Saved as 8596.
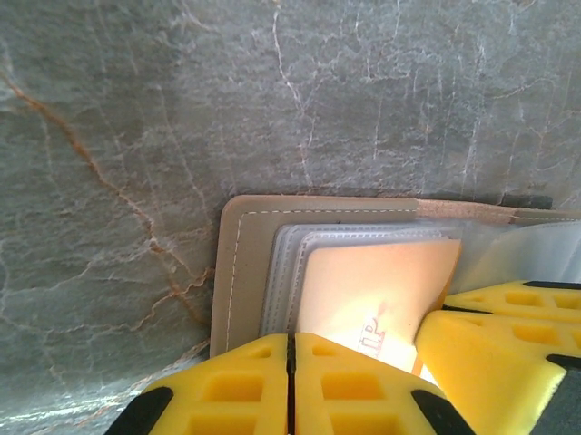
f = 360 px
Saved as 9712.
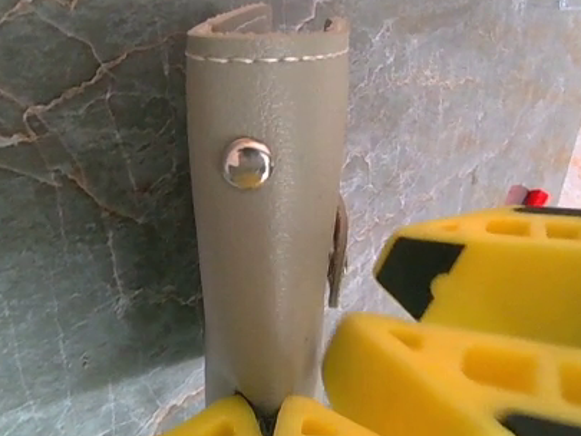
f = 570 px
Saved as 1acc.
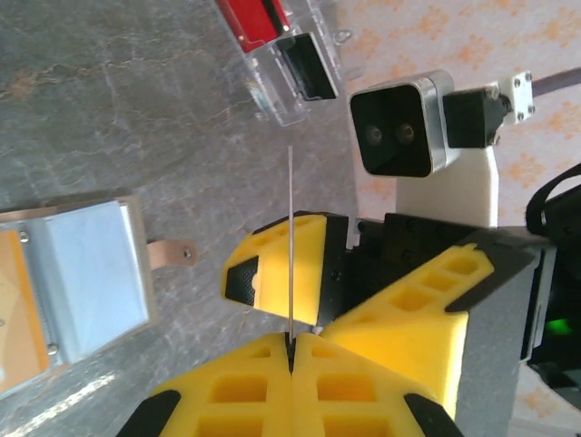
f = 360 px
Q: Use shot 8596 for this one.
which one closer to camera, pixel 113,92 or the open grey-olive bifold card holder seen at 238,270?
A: pixel 113,92
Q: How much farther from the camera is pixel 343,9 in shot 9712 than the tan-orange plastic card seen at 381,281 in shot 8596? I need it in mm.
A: 76 millimetres
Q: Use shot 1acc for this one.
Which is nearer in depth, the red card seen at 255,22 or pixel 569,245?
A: pixel 569,245
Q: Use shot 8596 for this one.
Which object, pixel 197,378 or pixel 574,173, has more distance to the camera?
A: pixel 574,173
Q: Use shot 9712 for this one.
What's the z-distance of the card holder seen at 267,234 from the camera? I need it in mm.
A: around 83 millimetres
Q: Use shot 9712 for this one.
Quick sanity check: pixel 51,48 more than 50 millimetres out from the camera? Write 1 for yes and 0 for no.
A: 1
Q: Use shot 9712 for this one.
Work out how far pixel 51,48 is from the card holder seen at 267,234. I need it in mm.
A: around 54 millimetres
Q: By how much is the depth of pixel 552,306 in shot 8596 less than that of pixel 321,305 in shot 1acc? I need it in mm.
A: 72 millimetres
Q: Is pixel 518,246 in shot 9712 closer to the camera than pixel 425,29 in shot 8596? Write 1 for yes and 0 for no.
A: 0
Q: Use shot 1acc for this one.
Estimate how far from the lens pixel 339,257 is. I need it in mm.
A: around 184 millimetres
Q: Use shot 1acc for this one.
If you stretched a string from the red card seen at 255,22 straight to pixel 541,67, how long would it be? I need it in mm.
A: around 475 millimetres
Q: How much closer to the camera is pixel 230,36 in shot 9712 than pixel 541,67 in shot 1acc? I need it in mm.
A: 490 millimetres
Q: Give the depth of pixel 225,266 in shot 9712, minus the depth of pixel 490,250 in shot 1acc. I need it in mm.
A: -34 millimetres
